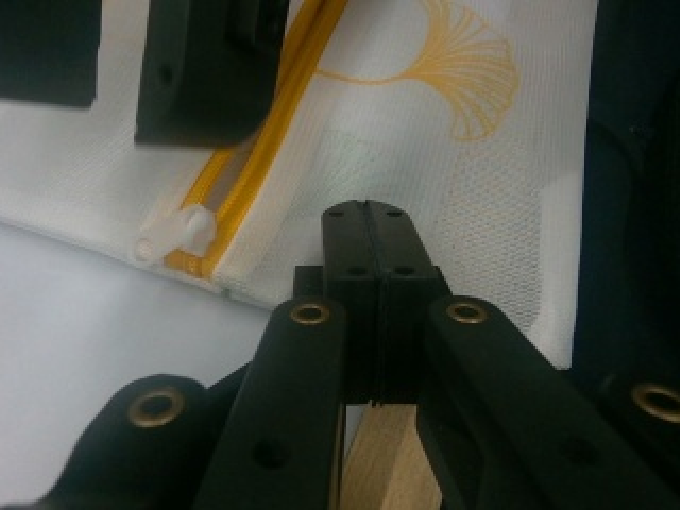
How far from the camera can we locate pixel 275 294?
0.352 feet

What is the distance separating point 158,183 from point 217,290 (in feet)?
0.119

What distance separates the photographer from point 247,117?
0.086 metres

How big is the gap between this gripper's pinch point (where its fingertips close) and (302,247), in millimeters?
14

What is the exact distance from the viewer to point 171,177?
12.4cm

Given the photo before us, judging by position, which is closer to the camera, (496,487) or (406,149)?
(496,487)

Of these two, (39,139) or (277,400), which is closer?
(277,400)

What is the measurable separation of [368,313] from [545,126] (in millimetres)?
92

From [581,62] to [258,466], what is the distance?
15.1 cm

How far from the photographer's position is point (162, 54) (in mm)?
78

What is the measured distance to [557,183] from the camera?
12.2cm

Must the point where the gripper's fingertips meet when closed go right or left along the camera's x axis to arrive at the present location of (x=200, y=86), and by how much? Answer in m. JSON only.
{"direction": "left", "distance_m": 0.026}

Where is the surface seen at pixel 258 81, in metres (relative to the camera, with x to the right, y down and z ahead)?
(-0.015, -0.032, 0.085)

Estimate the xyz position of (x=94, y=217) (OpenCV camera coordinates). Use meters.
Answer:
(-0.065, -0.010, 0.120)

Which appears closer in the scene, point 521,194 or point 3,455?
point 3,455

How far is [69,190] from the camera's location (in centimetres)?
12.4

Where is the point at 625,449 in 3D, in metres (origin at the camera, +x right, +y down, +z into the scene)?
(0.027, 0.018, 0.044)

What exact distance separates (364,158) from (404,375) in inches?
2.76

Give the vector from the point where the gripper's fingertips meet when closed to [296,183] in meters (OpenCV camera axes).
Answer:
(-0.014, -0.014, 0.015)

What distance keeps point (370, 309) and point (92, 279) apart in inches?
3.12

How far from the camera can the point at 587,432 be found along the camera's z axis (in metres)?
0.046

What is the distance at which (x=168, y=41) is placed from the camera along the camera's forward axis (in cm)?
7.6

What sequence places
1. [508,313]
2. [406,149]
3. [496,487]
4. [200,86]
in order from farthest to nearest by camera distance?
[406,149]
[508,313]
[200,86]
[496,487]

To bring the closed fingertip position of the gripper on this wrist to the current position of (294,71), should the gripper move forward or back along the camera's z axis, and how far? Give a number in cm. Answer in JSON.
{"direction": "forward", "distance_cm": 2.8}

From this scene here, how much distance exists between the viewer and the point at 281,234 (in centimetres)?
11.5

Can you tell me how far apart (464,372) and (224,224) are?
7.7 centimetres

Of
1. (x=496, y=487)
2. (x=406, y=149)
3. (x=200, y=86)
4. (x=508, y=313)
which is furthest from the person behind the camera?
(x=406, y=149)
